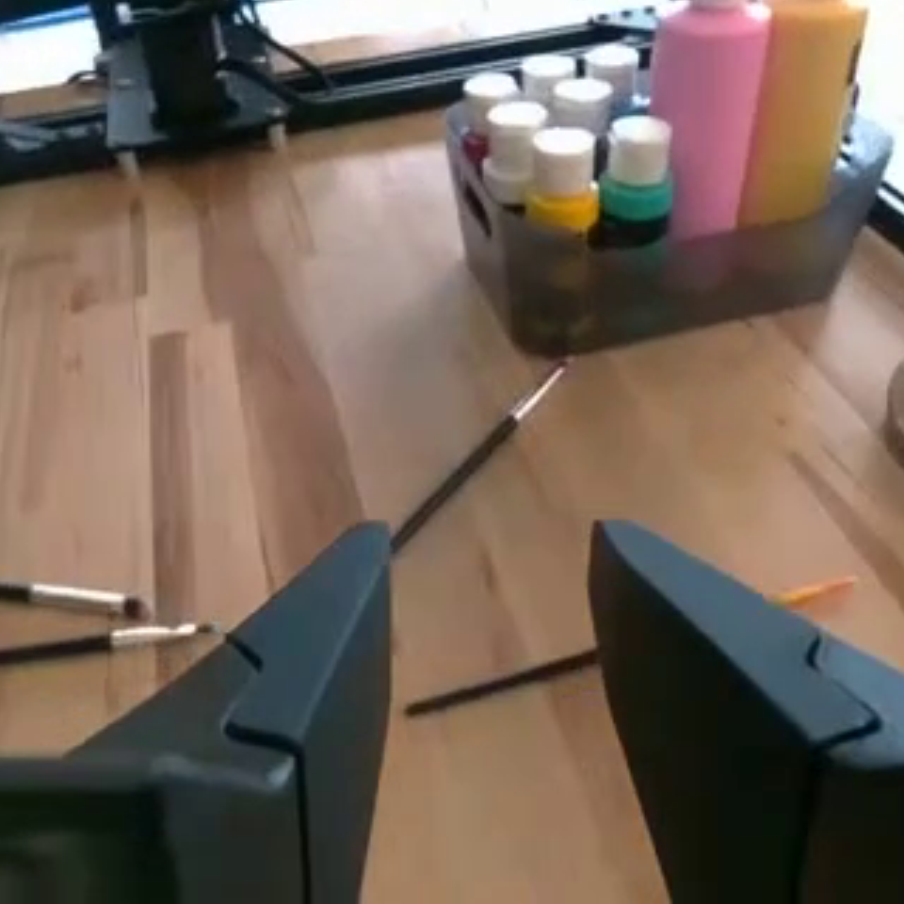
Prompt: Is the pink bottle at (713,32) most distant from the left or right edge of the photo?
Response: left

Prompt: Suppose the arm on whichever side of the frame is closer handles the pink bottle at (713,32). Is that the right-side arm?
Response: yes

